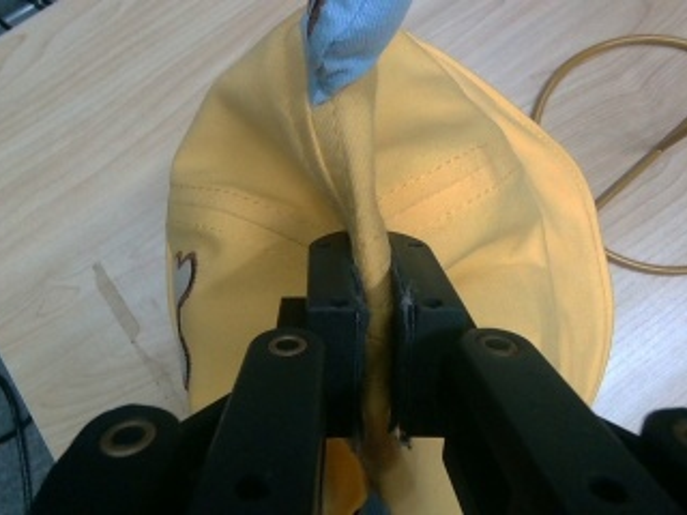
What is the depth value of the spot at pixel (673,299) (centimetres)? 29 centimetres.
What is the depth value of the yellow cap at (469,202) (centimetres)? 14 centimetres.
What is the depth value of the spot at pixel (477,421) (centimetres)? 7 centimetres.
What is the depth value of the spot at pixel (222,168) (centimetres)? 15 centimetres.
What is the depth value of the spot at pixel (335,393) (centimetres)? 8 centimetres.
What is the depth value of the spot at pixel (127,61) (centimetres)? 32 centimetres.
